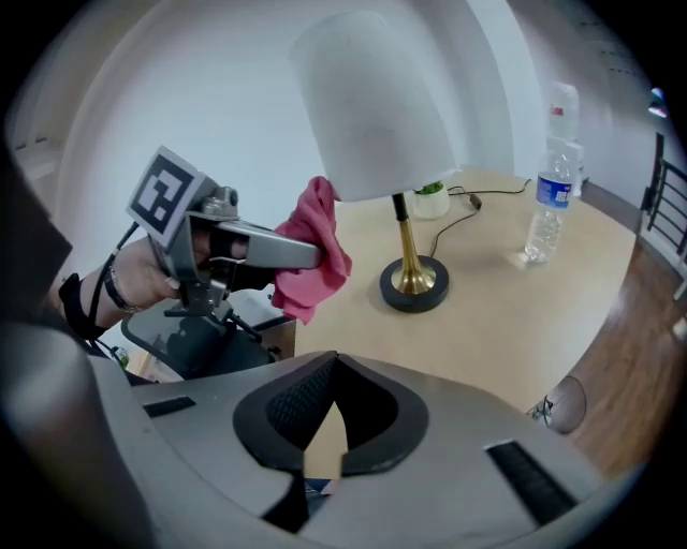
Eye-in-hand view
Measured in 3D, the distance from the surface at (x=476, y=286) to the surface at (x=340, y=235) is forty-five centimetres.
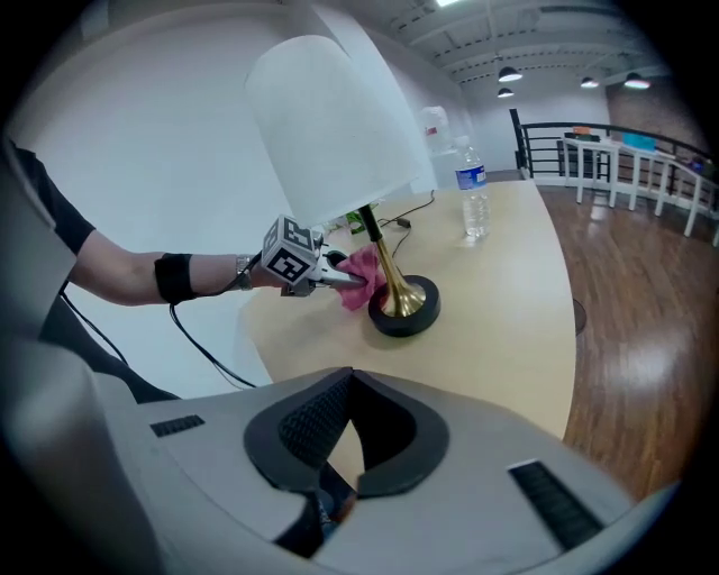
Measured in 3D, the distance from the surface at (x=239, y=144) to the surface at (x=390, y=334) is one hundred four centimetres.
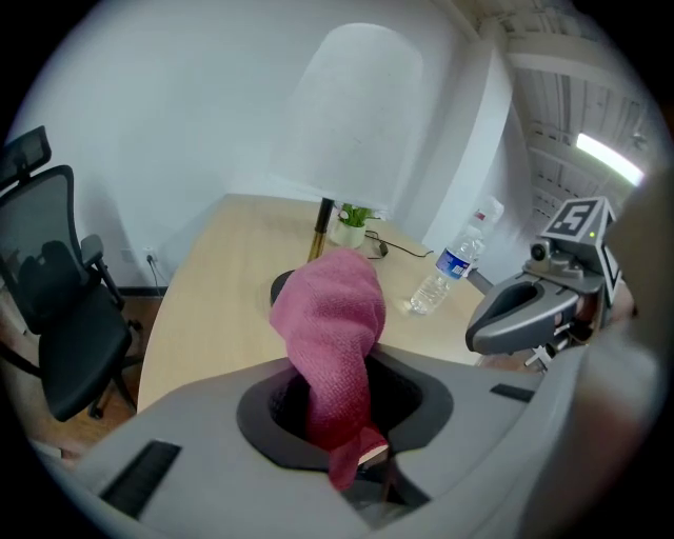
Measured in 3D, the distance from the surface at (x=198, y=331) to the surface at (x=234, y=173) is eighty centimetres.
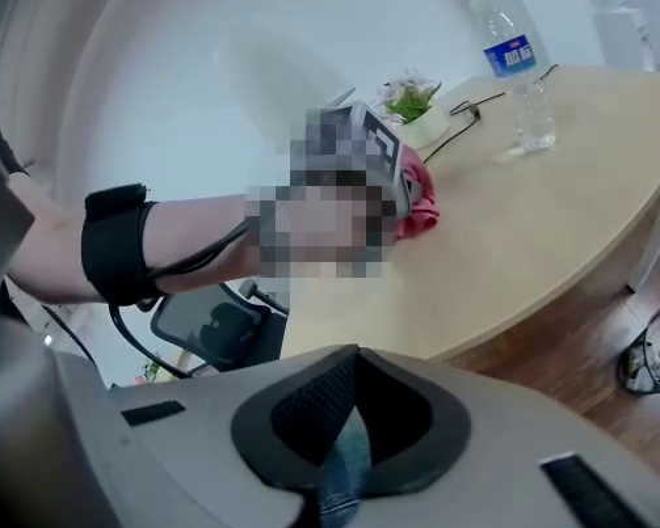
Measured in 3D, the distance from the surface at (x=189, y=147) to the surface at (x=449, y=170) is one hundred thirty centimetres.
